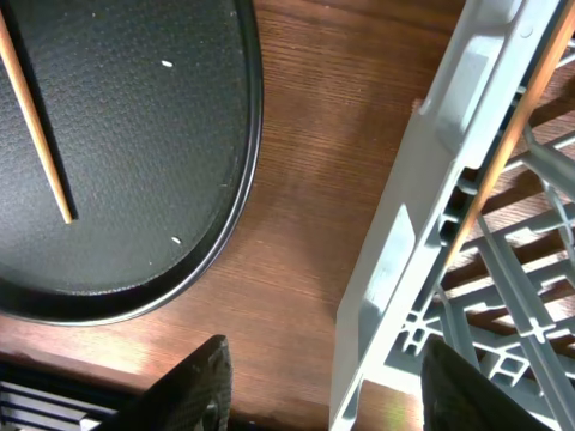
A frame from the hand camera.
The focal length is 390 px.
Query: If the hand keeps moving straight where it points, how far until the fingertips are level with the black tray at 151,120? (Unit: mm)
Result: 172 mm.
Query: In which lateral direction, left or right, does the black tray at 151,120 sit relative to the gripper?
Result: Left.
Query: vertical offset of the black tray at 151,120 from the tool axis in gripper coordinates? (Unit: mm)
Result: Up 24 mm.
